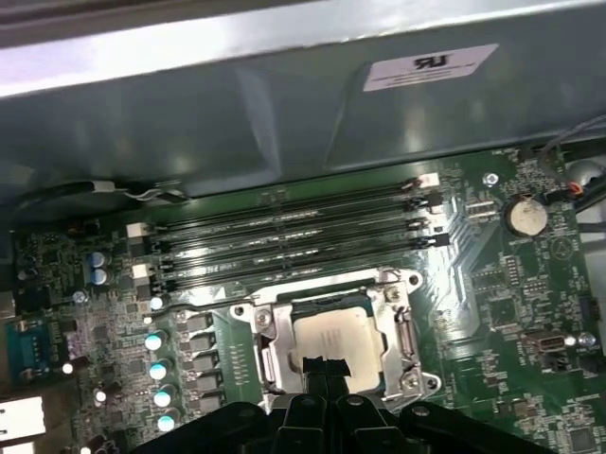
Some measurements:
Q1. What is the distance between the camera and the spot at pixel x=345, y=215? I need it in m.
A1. About 0.203 m.

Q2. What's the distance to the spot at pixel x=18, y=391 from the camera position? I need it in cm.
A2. Close to 18.0 cm.

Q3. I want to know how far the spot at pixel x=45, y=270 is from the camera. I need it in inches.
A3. It's about 7.9 in away.

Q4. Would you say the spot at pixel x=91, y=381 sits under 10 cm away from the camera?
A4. No

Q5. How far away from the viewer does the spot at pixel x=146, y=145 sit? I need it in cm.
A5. The camera is 12.3 cm from the spot at pixel x=146, y=145.

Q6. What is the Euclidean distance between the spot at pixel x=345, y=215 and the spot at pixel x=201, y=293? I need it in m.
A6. I'd say 0.088 m.

